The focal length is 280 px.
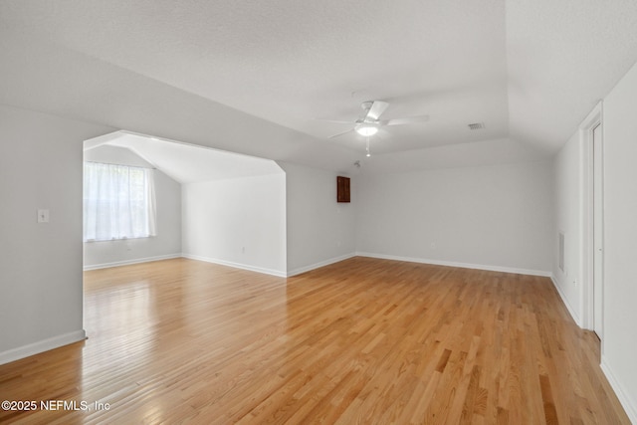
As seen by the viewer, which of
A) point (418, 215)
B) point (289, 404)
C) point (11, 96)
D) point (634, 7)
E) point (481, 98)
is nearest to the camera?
point (634, 7)

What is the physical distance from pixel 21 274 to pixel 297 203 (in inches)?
155

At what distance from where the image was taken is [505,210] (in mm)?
5570

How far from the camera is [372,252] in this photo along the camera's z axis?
729 centimetres

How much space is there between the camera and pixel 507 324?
309 centimetres

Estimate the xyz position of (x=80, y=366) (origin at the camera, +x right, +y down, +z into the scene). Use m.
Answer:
(-2.03, 1.31, 2.34)

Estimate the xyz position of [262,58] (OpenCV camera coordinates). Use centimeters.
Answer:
(-44, -120, 214)

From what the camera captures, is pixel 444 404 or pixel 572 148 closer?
pixel 444 404

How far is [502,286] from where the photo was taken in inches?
181

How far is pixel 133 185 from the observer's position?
21.7 feet

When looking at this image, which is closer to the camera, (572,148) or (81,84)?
(81,84)

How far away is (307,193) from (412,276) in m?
2.70

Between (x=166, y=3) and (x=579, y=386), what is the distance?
3723mm

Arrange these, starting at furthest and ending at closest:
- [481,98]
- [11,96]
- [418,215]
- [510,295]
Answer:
[418,215] > [510,295] > [481,98] > [11,96]

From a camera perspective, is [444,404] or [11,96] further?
[11,96]

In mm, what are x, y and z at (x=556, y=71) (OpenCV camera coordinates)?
(1790, -1061, 2066)

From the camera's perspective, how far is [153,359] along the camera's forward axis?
2.43m

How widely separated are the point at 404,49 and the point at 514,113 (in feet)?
7.29

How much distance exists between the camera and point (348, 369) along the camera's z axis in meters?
2.26

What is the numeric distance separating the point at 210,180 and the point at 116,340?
4582 mm

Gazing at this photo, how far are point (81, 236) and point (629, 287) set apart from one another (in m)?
4.63

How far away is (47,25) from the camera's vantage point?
1.73 metres

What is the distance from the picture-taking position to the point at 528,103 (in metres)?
2.86
